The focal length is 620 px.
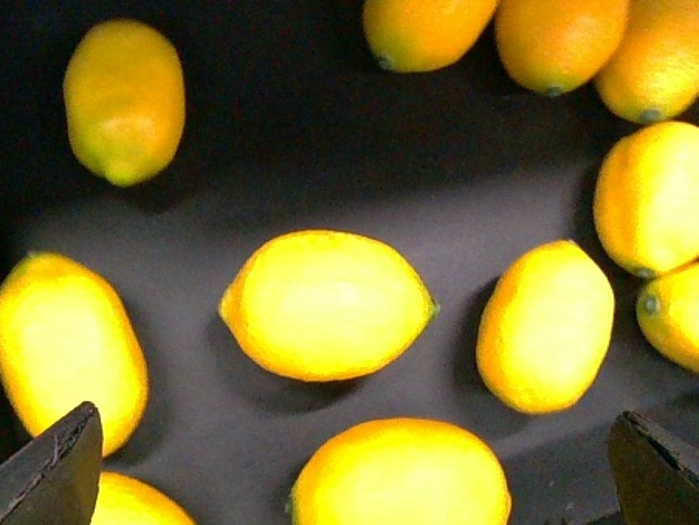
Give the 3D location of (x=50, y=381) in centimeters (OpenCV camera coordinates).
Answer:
(-10.8, 4.3, 21.4)

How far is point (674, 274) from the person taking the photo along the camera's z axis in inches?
12.12

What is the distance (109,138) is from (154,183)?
4.3 cm

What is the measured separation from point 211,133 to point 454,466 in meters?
0.194

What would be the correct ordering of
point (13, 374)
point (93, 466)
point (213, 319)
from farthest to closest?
point (213, 319) → point (13, 374) → point (93, 466)

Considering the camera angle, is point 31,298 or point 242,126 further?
point 242,126

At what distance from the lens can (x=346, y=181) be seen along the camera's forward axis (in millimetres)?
320

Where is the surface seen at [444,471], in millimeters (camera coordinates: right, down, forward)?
(35, 77, 226)

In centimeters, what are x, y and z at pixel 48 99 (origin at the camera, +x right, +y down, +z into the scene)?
(-14.6, -7.9, 29.1)

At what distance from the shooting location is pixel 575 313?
26.4cm

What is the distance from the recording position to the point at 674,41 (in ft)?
1.060

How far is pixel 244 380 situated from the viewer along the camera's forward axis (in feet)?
0.905

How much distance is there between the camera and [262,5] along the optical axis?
33.4cm

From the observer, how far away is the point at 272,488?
0.860 feet

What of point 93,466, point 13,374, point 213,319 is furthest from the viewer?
point 213,319

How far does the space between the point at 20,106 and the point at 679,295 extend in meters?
0.325

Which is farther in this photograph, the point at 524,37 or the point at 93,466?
the point at 524,37

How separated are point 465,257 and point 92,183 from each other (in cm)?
18.7

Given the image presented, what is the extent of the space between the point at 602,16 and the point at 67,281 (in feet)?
0.894

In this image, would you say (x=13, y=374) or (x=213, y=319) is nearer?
(x=13, y=374)

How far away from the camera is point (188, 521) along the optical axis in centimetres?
22.2

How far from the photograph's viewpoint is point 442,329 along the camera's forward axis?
304 millimetres

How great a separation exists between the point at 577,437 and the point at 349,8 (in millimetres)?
254
